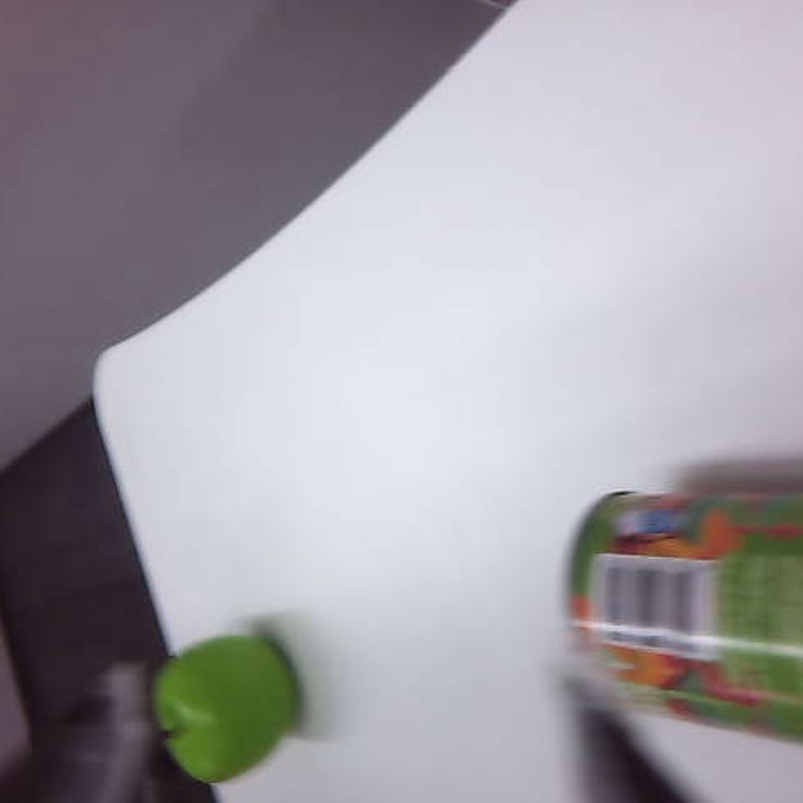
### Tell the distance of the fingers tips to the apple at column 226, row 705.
About 366 mm

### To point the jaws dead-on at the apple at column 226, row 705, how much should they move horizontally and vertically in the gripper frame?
Left by 93 mm, down by 286 mm

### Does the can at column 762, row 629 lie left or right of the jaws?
Right

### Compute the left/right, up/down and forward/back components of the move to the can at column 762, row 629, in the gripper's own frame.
Right by 93 mm, down by 61 mm, forward by 67 mm

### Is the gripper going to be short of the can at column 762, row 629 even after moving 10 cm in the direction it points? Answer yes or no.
No

